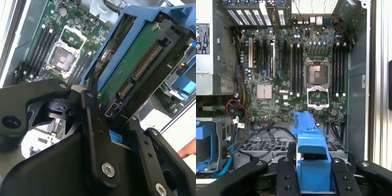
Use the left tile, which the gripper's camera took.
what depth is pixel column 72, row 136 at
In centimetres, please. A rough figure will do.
Pixel column 72, row 136 sits about 8 centimetres away.
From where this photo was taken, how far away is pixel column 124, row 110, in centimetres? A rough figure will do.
About 11 centimetres.
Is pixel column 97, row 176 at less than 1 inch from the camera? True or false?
False
